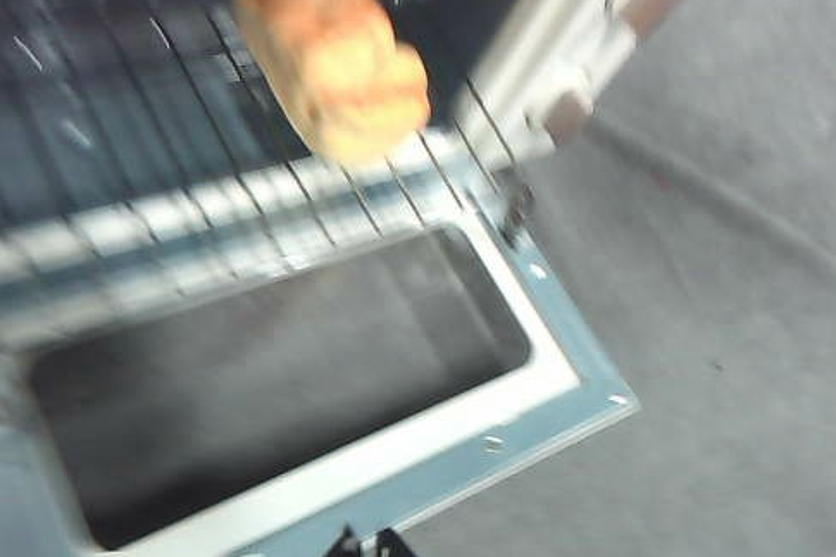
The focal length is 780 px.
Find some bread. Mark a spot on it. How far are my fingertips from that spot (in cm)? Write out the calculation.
Where the fingertips would meet: pixel (375, 554), depth ≈ 12.3 cm
Bread: pixel (347, 85), depth ≈ 30.5 cm
Forward = object depth − fingertip depth = 30.5 − 12.3 = 18.2 cm
Right of the fingertips ≈ -1.0 cm
Down from the fingertips ≈ -13.9 cm
Distance = √(forward² + right² + down²) = √(18.2² + (-1.0)² + (-13.9)²) = 22.9 cm
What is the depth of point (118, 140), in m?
0.372
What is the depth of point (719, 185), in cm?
54.1
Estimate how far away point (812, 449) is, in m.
0.472
